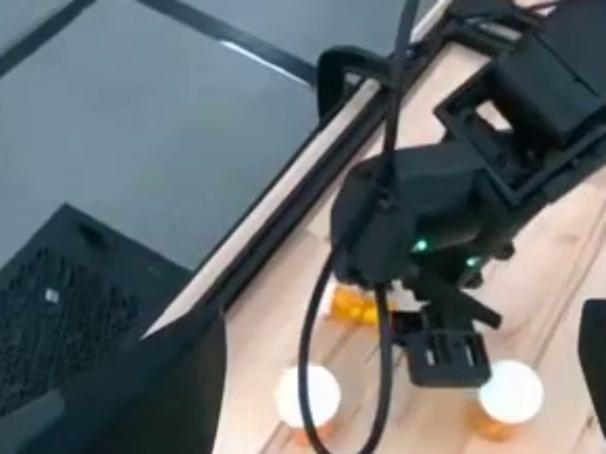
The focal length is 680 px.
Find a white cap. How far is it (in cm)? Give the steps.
Position in the image: (513, 388)
Edges: (500, 419), (527, 365)
Size in the image = sqrt((527 - 500)**2 + (419 - 365)**2) = 60 px
Physical size ~ 4.4 cm
Depth = focal length * physical size / size in the image = 680 * 4.4 / 60 = 49.9 cm
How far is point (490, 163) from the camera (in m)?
0.364
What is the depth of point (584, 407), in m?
0.534
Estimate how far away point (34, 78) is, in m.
1.902
